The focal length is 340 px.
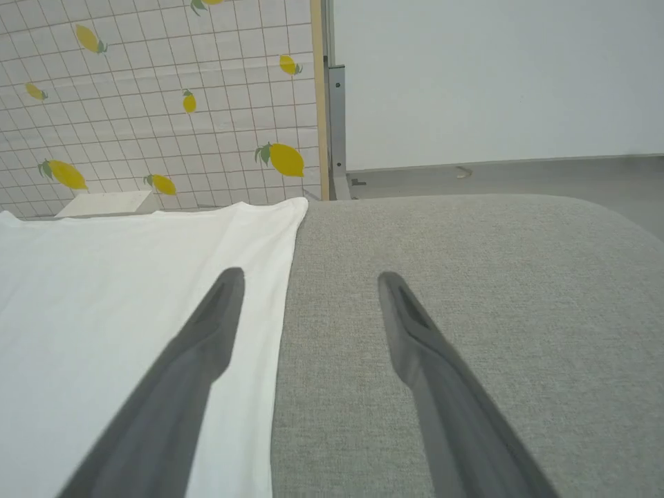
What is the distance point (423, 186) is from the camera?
1.12m

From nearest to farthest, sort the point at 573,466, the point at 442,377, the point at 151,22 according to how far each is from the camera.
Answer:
the point at 442,377 → the point at 573,466 → the point at 151,22

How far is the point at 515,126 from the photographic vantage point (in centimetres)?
99.3

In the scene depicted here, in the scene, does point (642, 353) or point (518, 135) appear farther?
point (518, 135)

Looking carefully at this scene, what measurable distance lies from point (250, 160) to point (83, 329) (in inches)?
26.44

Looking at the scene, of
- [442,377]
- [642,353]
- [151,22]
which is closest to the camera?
[442,377]

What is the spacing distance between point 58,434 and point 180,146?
2.500 feet

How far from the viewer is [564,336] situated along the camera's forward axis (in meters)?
0.22

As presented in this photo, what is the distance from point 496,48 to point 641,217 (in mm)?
577

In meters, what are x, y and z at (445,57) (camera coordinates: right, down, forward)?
(0.285, -0.480, 0.876)

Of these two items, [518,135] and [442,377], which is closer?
[442,377]

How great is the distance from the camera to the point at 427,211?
1.137ft

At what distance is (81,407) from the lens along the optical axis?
178 mm

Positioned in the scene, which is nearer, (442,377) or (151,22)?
(442,377)

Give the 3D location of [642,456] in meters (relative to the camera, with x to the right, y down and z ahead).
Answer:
(0.147, 0.098, 0.167)

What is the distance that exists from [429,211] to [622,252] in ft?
0.51

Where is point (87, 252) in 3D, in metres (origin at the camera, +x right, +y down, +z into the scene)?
(-0.229, 0.004, 0.297)

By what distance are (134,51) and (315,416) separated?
2.671 feet

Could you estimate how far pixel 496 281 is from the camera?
260 millimetres

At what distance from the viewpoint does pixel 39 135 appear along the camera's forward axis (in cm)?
76.8

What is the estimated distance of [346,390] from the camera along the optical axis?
0.621 ft

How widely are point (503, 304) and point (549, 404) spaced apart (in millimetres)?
71

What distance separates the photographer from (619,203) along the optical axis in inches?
39.41
